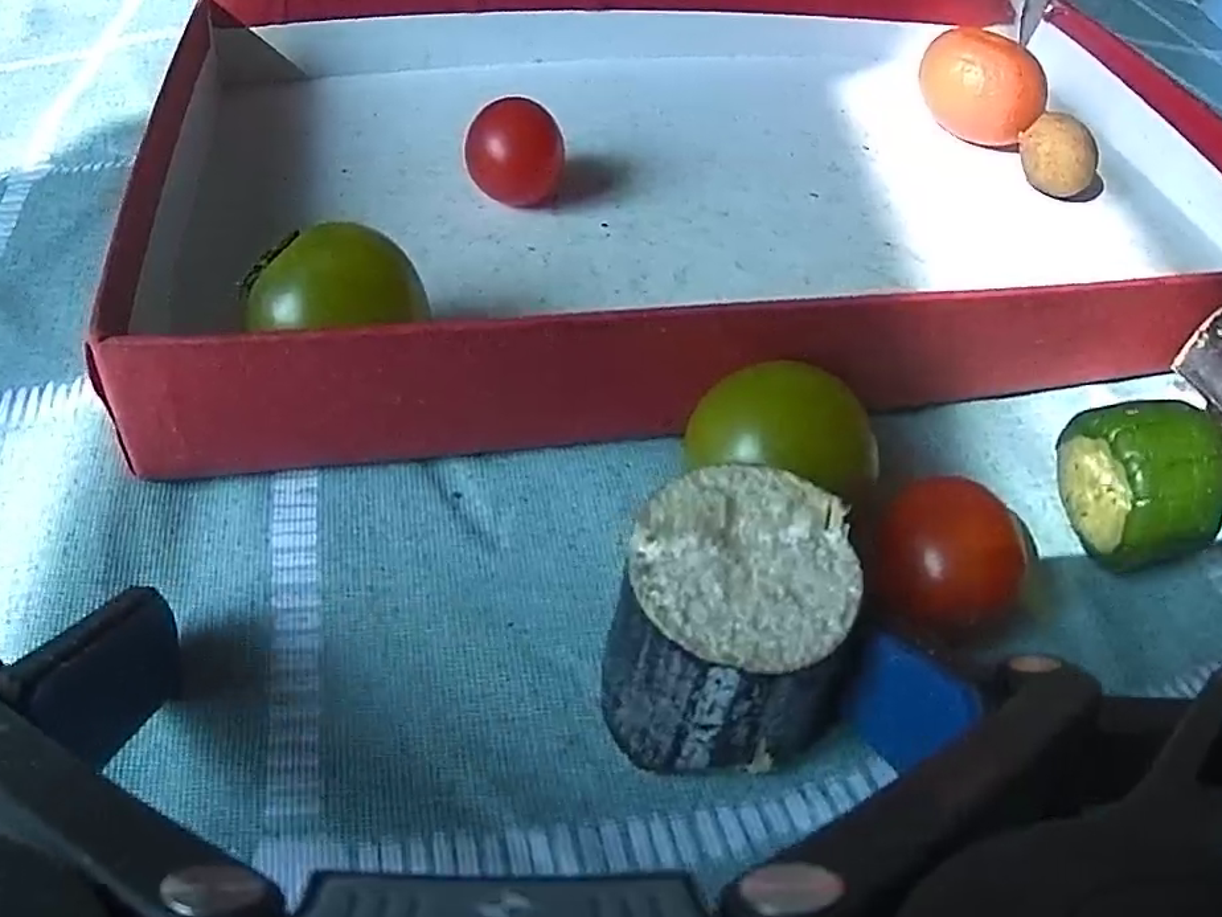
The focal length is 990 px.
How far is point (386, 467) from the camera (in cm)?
18.5
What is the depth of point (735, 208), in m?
0.26
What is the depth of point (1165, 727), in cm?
7.8
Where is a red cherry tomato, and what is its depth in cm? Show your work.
Position in the image: (512, 147)
Endpoints: (514, 97), (514, 205)
Span in pixels = 205 − 97 = 108 px
Actual span ≈ 2.8 cm
Depth = focal length × actual span ÷ span in pixels = 990 × 2.8 ÷ 108 = 25.7 cm
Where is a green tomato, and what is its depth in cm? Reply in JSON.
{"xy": [791, 416], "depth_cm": 15.4}
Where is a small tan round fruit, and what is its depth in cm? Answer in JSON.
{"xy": [1056, 147], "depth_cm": 26.0}
